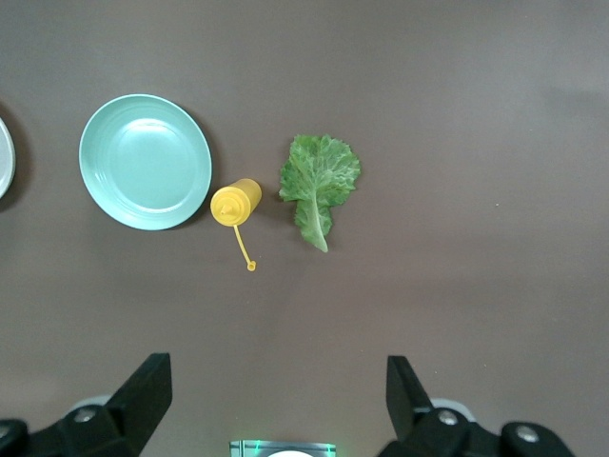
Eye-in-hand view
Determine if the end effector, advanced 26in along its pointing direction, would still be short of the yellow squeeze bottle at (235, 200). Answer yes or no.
no
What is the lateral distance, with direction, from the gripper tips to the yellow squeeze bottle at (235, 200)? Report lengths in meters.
Should be 0.069m to the left.
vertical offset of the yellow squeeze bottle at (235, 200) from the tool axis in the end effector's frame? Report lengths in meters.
It's 0.063m up in the gripper's frame.
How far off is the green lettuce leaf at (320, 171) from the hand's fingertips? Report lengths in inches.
16.2in.
